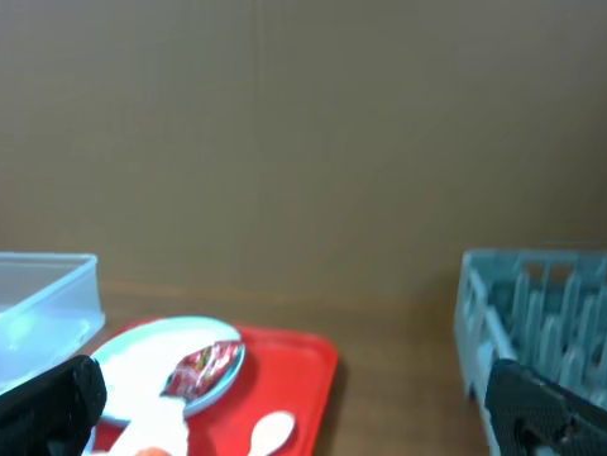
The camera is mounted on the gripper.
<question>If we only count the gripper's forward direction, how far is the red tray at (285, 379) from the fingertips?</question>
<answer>Around 10.8 in</answer>
